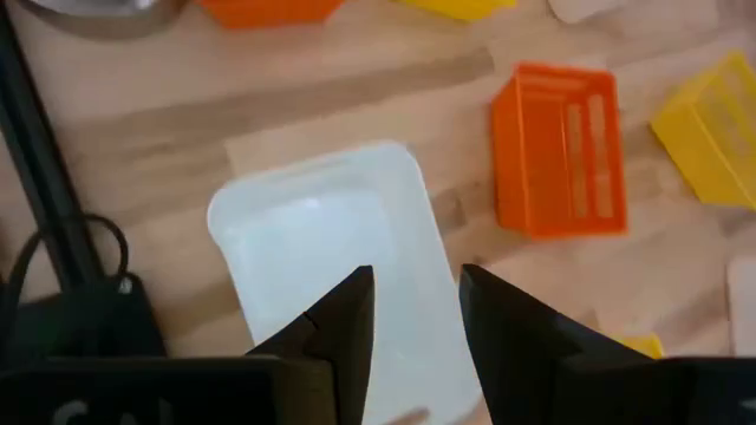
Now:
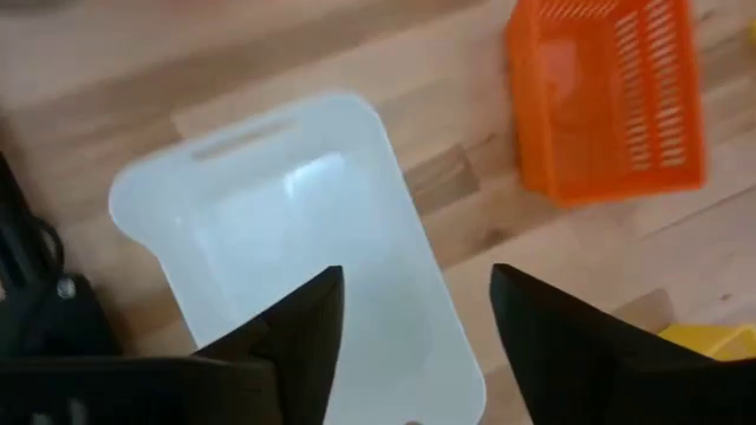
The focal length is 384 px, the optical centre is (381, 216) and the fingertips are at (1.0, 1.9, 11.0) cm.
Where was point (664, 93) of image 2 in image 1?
[599, 161]
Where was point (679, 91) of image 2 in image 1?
[609, 160]
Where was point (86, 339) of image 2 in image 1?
[139, 333]
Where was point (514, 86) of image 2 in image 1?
[496, 147]
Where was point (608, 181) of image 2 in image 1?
[560, 223]
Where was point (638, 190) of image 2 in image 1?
[585, 232]
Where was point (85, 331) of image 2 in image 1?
[136, 328]
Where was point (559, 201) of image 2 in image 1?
[530, 235]
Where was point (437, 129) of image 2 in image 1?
[437, 174]
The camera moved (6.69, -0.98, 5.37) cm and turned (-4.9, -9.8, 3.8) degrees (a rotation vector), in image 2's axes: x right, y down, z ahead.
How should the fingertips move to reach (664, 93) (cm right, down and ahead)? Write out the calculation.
Match in image 1: (599, 161)
Lens distortion: small
With the camera's turn undone = (599, 161) rotated by (4.9, 9.8, -3.8) degrees = (696, 99)
Parallax in x = 696 - 664 = 32 px
Pixels from centre = 696 - 381 = 315 px
Depth = (focal length × move right - pixels from centre × move ahead) / parallax = (384 × 6.69 - 315 × 5.37) / 32 = (2568.96 - 1691.55) / 32 = 877.41 / 32 = 27.4 cm
Right of the camera ≈ 20.5 cm
Down from the camera ≈ -8.9 cm
From the fingertips = (right, down, depth) - fingertips = (20.5, -8.9, 27.4) - (1.0, 1.9, 11.0) = (19.5, -10.8, 16.4) cm
Between the fingers? no
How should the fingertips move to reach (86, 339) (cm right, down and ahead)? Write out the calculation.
Match in image 1: (139, 333)
Lens distortion: small
With the camera's turn undone = (139, 333) rotated by (4.9, 9.8, -3.8) degrees = (233, 302)
Parallax in x = 233 - 86 = 147 px
Pixels from centre = 233 - 381 = -148 px
Depth = (focal length × move right - pixels from centre × move ahead) / parallax = (384 × 6.69 - (-148) × 5.37) / 147 = (2568.96 - (-794.76)) / 147 = 3363.72 / 147 = 22.9 cm
Right of the camera ≈ -17.8 cm
Down from the camera ≈ 7.4 cm
From the fingertips = (right, down, depth) - fingertips = (-17.8, 7.4, 22.9) - (1.0, 1.9, 11.0) = (-18.8, 5.5, 11.9) cm
Between the fingers? no
